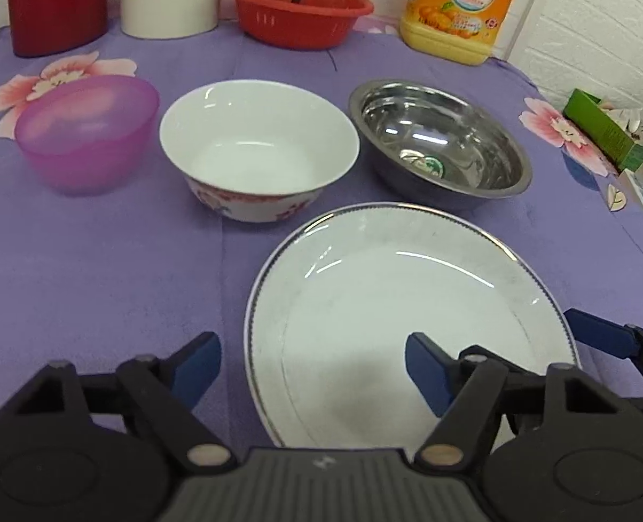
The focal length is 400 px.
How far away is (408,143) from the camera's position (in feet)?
0.98

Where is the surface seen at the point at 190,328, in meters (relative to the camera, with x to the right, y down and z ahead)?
(-0.064, 0.033, 0.186)

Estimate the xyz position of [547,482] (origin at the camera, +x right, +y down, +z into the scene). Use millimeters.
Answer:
(35, 36, 48)

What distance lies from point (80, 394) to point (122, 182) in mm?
194

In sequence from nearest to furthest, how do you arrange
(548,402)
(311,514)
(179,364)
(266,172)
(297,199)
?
(311,514) < (548,402) < (179,364) < (297,199) < (266,172)

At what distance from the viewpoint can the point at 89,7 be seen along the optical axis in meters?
0.34

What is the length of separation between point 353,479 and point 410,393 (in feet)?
0.45

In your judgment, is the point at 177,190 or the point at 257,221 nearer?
the point at 257,221

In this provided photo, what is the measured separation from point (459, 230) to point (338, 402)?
12.3cm

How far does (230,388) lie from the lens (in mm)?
173

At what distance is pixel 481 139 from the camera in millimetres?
302

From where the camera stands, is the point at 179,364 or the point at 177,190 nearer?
the point at 179,364

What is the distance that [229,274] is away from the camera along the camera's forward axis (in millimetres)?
211

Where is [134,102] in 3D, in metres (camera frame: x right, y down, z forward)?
(-0.131, -0.109, 0.240)

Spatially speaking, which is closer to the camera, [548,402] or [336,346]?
[548,402]

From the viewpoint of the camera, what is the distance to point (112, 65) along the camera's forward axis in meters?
0.33

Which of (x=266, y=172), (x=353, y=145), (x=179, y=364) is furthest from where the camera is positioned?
(x=266, y=172)

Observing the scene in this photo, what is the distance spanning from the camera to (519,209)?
0.30m

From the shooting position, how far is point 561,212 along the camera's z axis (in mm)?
319

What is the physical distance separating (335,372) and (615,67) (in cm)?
96.3

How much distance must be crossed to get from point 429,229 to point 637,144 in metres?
0.70

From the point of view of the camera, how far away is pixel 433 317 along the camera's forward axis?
0.21 meters

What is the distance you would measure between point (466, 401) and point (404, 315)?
5.08 inches
